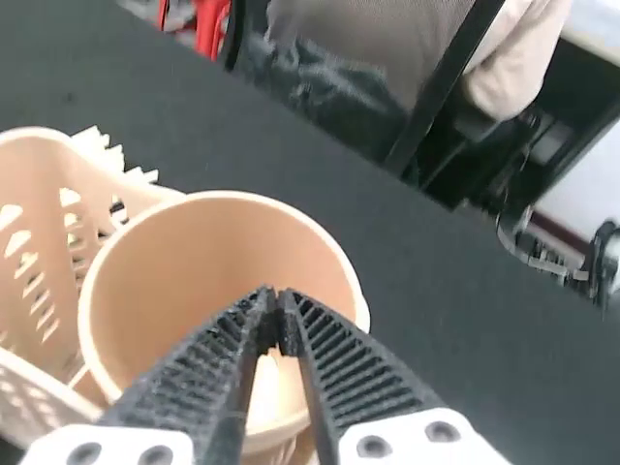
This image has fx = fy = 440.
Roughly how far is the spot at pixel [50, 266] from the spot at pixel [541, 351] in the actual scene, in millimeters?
387 mm

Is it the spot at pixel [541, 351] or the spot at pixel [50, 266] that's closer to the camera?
the spot at pixel [50, 266]

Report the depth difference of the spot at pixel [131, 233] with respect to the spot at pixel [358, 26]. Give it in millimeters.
-508 mm

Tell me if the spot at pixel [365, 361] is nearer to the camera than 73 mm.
no

